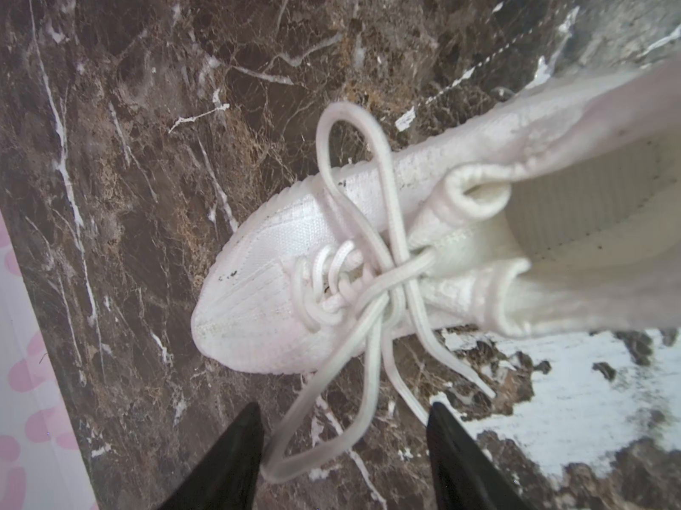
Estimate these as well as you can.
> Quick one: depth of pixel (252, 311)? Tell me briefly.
Pixel (252, 311) has a depth from the camera of 162 mm.
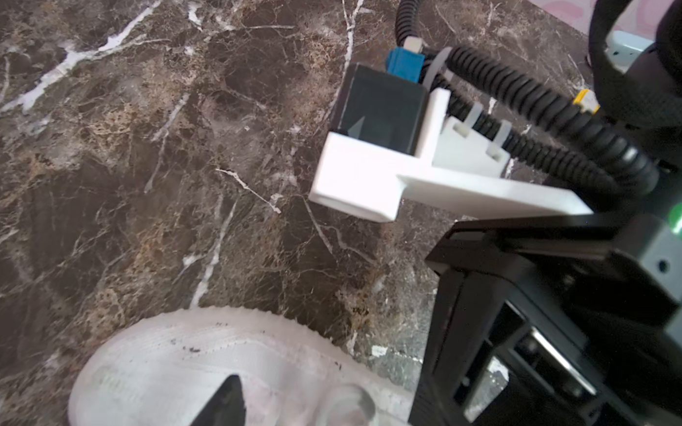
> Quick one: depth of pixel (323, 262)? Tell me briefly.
Pixel (323, 262) has a depth from the camera of 236 mm.
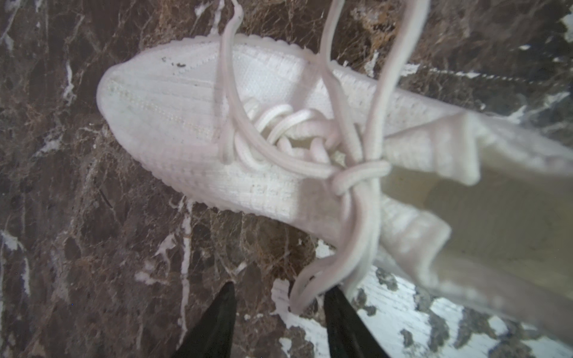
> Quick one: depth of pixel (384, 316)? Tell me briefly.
Pixel (384, 316) has a depth from the camera of 117 mm.
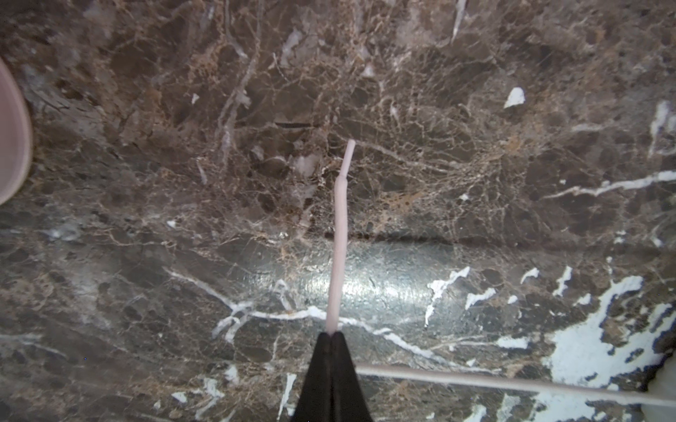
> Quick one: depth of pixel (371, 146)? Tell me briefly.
Pixel (371, 146) has a depth from the camera of 123 mm.
